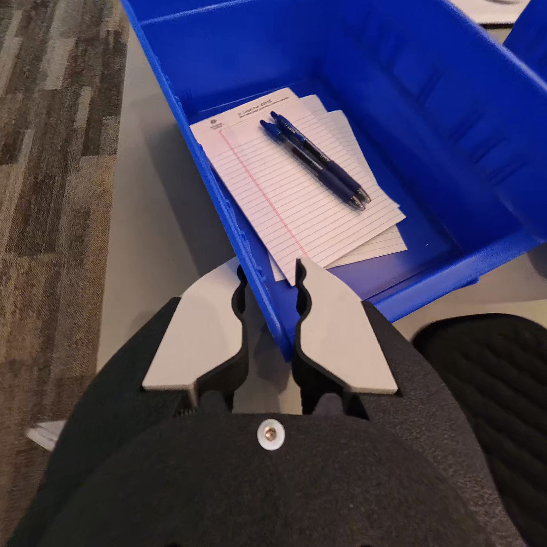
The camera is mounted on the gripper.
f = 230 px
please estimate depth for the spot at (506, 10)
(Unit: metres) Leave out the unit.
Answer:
0.337
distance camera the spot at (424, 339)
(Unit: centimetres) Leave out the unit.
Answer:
18.2
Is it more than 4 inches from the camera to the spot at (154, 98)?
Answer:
yes
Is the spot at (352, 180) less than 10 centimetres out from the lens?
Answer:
no
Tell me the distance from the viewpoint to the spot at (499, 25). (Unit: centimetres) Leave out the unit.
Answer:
33.3
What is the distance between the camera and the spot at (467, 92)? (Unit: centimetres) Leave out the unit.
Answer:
16.4
